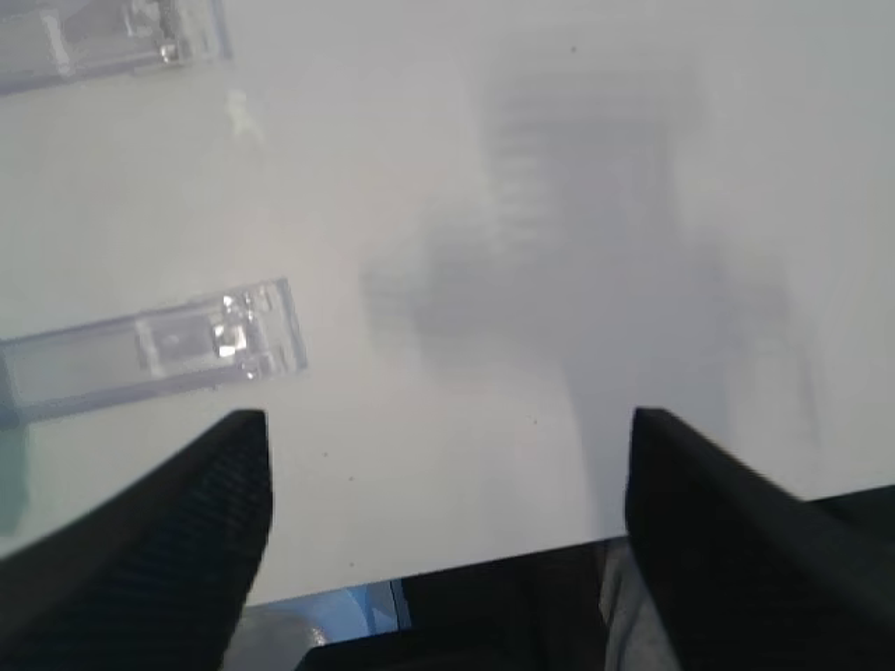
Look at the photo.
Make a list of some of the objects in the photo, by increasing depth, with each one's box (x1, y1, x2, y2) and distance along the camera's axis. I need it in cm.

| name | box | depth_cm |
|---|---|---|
| clear plastic case | [0, 0, 231, 95] | 25.2 |
| clear plastic case | [0, 280, 306, 426] | 27.1 |

